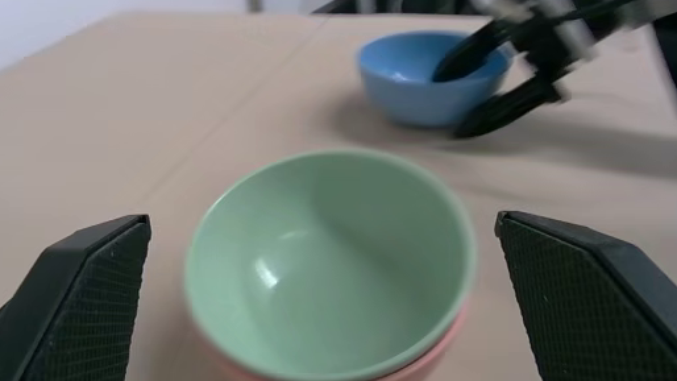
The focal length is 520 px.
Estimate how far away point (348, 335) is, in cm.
26.9
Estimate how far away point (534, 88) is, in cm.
38.5
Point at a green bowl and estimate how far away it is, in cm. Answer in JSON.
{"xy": [331, 268], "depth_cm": 29.6}
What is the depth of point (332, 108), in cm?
49.8
